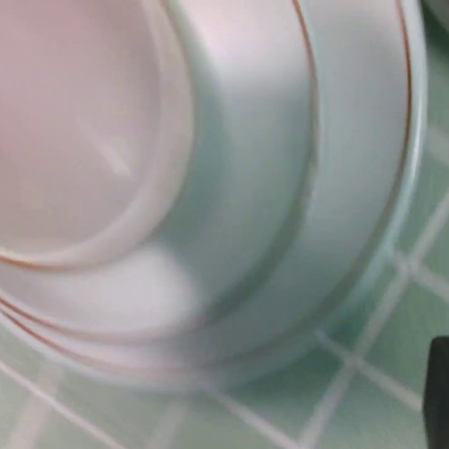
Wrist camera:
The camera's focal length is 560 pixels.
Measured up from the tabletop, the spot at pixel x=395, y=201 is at 2 cm.
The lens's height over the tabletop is 21 cm.
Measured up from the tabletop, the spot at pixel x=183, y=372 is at 2 cm.
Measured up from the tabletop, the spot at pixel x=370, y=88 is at 2 cm.
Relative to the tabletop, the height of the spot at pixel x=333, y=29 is 2 cm.
